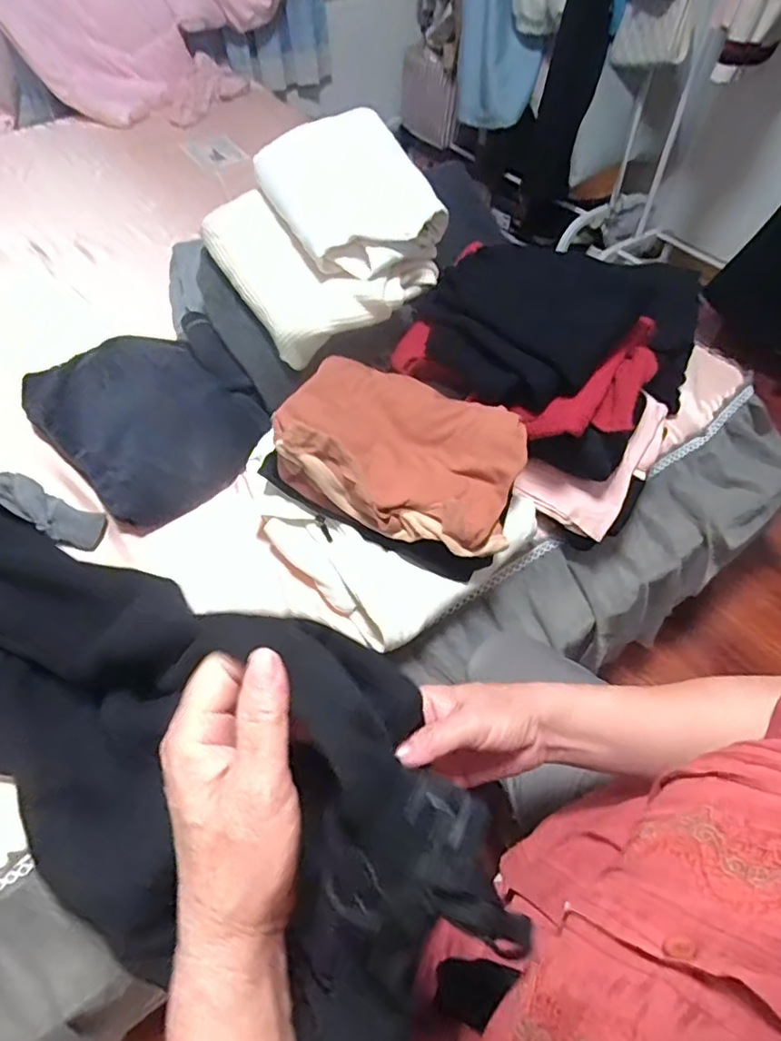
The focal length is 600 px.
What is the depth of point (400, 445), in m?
0.668
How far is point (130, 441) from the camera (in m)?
0.820
